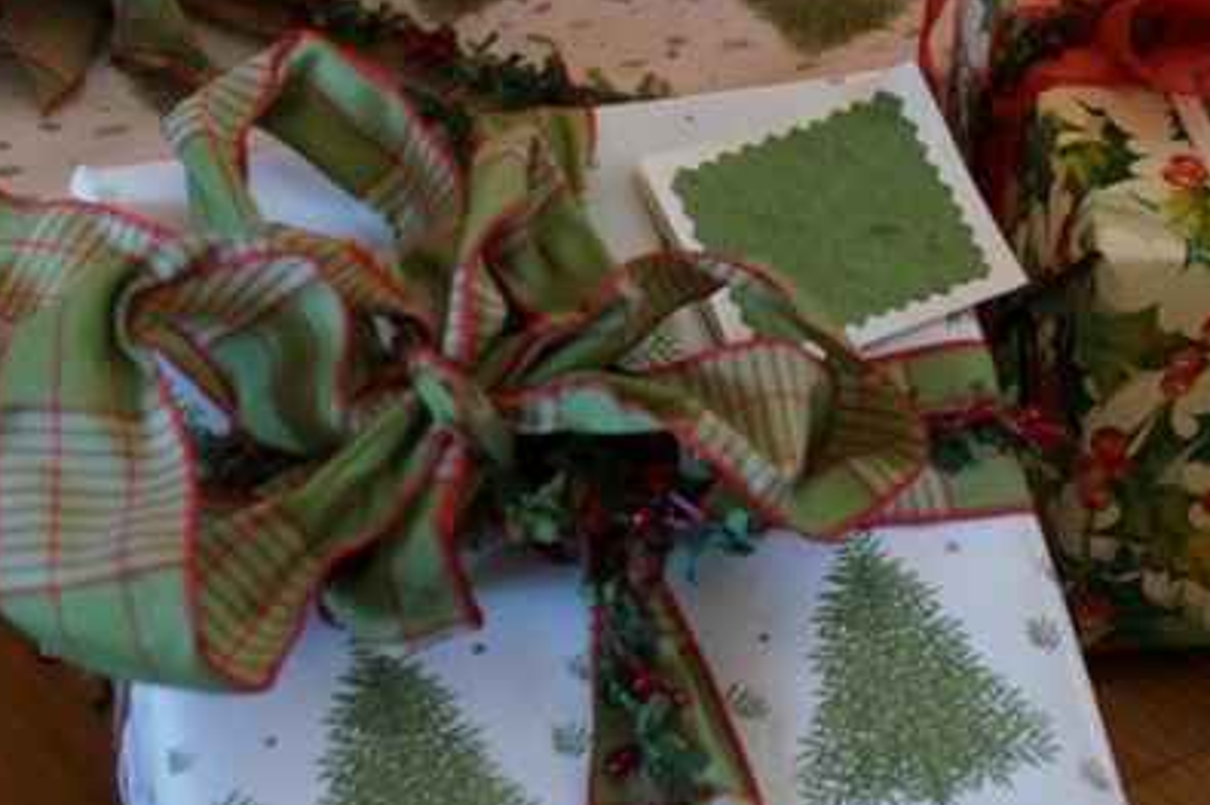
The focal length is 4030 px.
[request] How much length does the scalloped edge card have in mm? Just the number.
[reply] 92
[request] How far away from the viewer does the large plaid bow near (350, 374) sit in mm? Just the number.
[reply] 856
